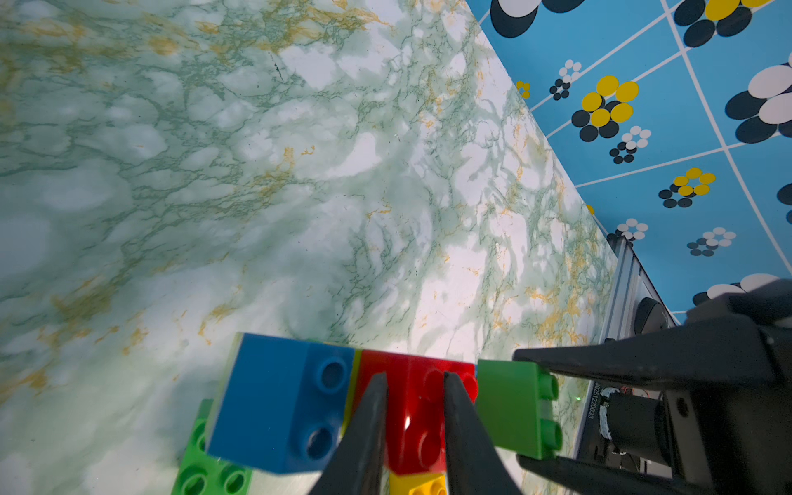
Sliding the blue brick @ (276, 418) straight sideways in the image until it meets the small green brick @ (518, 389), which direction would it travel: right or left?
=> Right.
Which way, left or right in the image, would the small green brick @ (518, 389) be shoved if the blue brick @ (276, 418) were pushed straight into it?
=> Right.
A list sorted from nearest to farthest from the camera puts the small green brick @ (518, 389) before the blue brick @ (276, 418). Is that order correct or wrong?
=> Wrong.
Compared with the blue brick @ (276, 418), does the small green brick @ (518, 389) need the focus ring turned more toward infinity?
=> Yes.
